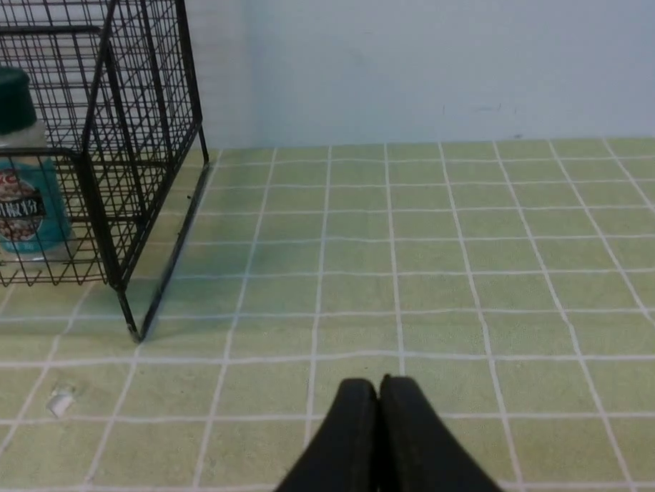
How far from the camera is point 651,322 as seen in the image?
1.215ft

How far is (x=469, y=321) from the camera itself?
14.78 inches

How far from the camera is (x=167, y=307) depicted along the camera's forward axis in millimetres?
397

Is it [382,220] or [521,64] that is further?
[521,64]

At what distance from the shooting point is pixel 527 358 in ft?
1.142

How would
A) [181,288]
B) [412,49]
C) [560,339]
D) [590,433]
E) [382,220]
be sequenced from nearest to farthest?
[590,433] < [560,339] < [181,288] < [382,220] < [412,49]

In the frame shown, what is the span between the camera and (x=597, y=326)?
0.369 m

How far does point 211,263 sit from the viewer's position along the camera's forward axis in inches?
17.11

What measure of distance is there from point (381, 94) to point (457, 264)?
202 mm

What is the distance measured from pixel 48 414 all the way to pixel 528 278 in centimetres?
28.6

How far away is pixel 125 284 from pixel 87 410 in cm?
6.7

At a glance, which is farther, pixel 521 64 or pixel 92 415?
pixel 521 64

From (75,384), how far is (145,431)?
5.4cm

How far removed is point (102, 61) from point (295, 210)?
19.5cm

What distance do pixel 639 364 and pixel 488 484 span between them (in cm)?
30.6

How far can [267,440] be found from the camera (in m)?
0.309

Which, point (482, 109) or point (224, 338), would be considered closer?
point (224, 338)

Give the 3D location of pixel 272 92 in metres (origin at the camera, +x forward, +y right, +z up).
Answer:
(0.562, -0.047, 0.131)

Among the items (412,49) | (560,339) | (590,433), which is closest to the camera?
(590,433)

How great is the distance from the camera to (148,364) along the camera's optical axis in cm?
35.7

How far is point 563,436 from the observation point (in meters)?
0.303

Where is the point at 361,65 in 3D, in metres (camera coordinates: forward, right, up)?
(0.548, 0.029, 0.152)

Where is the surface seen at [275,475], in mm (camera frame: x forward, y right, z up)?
(293, -23, -103)
